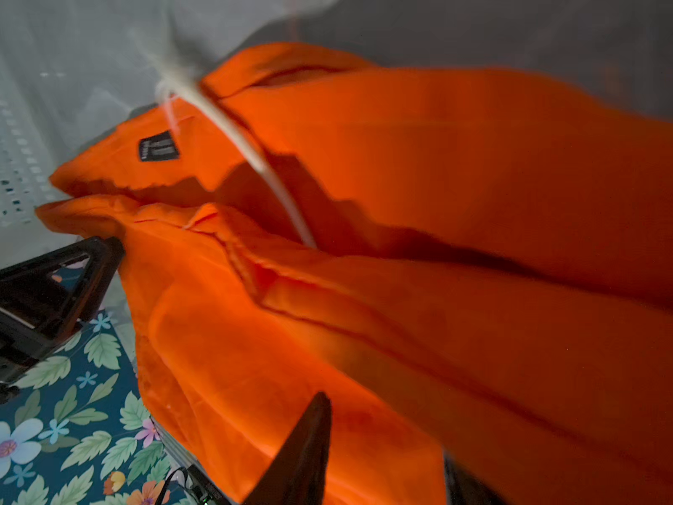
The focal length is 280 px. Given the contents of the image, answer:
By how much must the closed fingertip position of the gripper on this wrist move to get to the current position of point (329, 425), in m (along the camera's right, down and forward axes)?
(-0.015, -0.002, -0.012)

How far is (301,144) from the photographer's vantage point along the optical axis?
0.094 meters

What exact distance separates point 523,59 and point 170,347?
0.217 m

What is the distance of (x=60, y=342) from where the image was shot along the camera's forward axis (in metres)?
0.253

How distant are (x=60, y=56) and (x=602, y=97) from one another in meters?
0.352

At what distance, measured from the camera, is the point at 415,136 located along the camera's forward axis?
2.68 inches

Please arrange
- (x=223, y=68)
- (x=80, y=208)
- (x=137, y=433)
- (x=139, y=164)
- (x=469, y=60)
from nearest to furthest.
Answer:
(x=469, y=60), (x=223, y=68), (x=139, y=164), (x=80, y=208), (x=137, y=433)

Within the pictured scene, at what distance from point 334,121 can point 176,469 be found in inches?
35.78

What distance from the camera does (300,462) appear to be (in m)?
0.063

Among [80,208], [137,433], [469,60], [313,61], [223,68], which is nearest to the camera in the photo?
[469,60]

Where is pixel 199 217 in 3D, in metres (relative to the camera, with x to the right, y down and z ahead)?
(-0.061, -0.015, 0.141)

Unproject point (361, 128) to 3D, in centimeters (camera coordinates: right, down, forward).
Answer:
(0.8, -3.2, 7.7)

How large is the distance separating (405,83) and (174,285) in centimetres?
19.8

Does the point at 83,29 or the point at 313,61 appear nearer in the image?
the point at 313,61

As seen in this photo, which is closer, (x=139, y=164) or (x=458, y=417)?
(x=458, y=417)

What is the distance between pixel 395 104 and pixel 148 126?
157mm

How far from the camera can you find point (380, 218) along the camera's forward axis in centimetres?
8.4

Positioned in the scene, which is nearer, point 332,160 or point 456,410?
point 456,410

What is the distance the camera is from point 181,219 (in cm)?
15.5

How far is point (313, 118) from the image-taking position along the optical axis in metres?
0.086

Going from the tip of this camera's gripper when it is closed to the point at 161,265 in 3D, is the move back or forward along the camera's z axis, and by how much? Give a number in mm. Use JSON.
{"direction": "forward", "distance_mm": 133}

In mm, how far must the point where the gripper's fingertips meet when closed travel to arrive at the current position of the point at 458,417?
36

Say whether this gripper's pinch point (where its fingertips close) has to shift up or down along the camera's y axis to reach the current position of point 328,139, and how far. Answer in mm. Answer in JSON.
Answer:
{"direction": "up", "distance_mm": 80}

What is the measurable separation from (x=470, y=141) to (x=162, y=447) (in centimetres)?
90.8

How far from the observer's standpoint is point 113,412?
68.1 centimetres

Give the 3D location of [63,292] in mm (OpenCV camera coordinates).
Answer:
(-211, 29, 260)

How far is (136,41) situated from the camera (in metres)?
0.162
